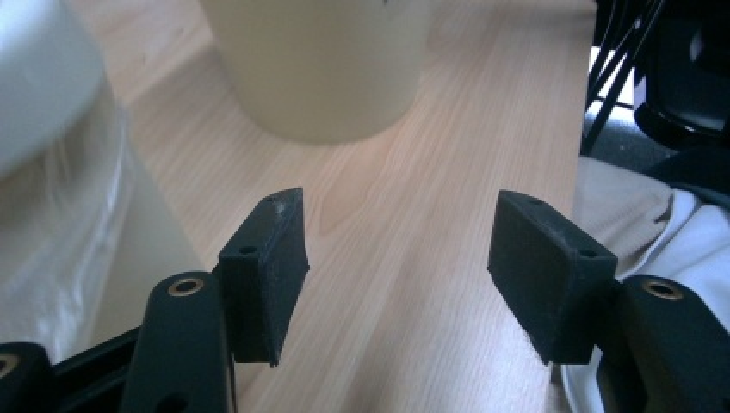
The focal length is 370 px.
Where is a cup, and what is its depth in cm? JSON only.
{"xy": [322, 55], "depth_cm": 20.0}
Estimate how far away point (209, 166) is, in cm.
23.9
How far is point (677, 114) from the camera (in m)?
0.544
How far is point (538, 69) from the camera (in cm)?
30.1
